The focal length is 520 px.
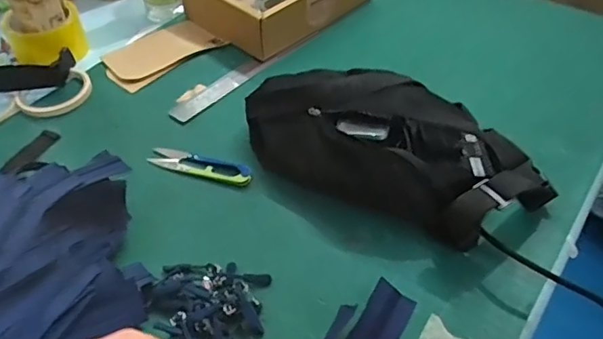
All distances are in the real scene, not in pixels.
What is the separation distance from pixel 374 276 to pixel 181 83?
0.36 meters

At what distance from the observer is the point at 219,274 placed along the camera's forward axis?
1.535 ft

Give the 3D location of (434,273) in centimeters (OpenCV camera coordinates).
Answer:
(12.1, 9.4, 47.1)

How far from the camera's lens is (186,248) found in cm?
50.6

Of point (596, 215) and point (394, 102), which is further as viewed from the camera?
point (596, 215)

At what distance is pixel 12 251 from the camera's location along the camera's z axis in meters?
0.43

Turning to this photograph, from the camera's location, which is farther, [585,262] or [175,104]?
[585,262]

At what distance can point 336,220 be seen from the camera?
19.99 inches

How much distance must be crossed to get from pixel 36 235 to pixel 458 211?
0.38m

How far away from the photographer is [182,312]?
17.25 inches

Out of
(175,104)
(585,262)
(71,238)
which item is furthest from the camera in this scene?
(585,262)

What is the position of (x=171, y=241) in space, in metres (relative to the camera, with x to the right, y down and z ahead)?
(-0.127, 0.071, 0.510)

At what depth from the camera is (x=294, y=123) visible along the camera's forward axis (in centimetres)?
52.4

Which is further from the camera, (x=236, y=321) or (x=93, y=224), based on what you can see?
(x=93, y=224)

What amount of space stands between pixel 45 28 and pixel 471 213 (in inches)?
22.65

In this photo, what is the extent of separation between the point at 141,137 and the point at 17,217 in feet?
0.59

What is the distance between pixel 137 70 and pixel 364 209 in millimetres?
367

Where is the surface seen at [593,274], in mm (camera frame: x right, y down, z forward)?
(725, 260, 1292)

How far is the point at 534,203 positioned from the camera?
512 millimetres

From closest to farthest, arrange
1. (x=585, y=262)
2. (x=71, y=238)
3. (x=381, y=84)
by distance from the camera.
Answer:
1. (x=71, y=238)
2. (x=381, y=84)
3. (x=585, y=262)

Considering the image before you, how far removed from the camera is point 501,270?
0.48 metres

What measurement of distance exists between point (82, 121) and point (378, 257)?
384mm

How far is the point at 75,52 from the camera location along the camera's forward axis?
71.6cm
